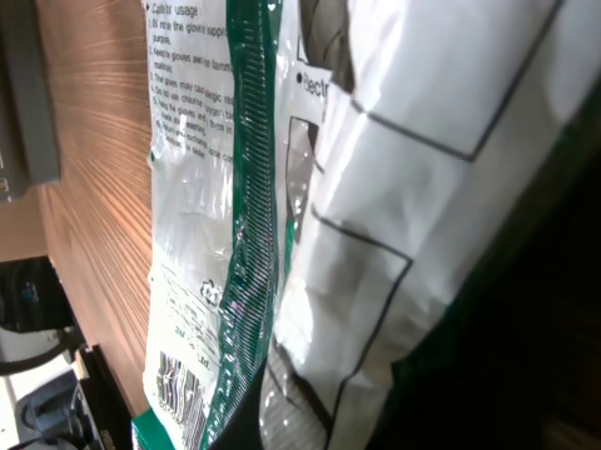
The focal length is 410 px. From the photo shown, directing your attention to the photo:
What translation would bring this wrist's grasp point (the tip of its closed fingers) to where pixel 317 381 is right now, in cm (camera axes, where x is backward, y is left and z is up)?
(3.6, -0.3, 1.2)

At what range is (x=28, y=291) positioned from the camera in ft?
4.35

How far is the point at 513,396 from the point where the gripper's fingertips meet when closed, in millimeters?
48

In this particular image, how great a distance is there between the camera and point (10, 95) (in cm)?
35.2

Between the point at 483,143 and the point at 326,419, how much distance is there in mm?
45

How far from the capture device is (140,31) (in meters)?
0.15

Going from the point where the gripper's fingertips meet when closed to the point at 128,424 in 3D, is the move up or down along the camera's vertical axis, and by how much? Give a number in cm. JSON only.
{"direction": "down", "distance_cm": 14.2}

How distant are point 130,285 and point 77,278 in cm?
27.1

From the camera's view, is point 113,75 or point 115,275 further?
point 115,275

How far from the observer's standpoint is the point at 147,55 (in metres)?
0.15

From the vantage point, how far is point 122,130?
201 mm

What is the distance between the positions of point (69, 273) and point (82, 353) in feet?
0.49

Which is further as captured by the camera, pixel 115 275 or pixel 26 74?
pixel 26 74

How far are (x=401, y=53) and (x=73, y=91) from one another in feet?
0.99

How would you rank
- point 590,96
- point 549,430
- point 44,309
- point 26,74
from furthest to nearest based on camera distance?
point 44,309 → point 26,74 → point 549,430 → point 590,96

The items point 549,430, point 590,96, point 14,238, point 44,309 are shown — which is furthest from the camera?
point 44,309

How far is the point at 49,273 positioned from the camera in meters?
1.35

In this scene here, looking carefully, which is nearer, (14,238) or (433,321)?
(433,321)

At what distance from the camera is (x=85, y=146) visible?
28.0 cm

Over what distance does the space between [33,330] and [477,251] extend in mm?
1651

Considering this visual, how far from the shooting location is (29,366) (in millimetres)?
1379

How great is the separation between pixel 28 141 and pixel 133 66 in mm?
274

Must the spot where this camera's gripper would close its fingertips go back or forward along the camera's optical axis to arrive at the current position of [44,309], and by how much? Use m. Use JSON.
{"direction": "forward", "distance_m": 1.271}

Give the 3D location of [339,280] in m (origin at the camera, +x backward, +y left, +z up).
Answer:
(-0.052, -0.005, -0.007)

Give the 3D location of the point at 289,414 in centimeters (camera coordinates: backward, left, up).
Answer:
(-6.3, 0.2, -2.9)

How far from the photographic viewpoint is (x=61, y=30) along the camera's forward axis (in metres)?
0.27

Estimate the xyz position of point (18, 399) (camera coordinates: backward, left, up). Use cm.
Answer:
(-244.0, 171.8, -106.3)
